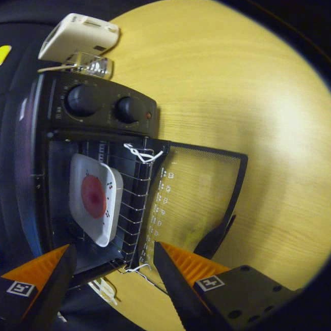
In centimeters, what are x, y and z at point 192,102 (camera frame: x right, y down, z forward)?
(4.6, -10.6, 23.4)

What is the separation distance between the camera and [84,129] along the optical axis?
6.08 inches

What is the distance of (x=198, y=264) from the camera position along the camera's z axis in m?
0.101

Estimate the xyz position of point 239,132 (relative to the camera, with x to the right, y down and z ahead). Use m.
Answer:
(0.101, -0.050, 0.202)

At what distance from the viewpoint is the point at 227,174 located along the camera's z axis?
0.215 metres

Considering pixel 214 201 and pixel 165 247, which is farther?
pixel 214 201

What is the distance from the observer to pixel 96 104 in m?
0.145

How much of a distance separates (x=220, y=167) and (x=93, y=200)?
0.675ft

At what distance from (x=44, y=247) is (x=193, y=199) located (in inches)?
8.43

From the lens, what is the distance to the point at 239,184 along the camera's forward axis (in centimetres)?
16.7

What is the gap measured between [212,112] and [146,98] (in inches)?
3.74

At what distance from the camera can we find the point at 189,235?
0.246m

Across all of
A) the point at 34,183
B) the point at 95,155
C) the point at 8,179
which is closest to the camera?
the point at 34,183

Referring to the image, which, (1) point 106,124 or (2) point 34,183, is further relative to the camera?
(1) point 106,124

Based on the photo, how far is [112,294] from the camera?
37.0 centimetres

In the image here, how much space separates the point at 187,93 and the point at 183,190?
0.169 metres

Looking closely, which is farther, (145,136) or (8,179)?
(8,179)

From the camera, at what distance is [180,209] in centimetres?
25.6

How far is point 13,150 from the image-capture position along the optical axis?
370 mm

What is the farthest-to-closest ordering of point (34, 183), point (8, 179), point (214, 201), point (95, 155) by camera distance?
point (8, 179) → point (95, 155) → point (214, 201) → point (34, 183)

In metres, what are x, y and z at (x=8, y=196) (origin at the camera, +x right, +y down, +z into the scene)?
(-0.512, 0.113, 0.362)

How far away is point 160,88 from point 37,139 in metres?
0.218

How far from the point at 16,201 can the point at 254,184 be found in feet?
2.141
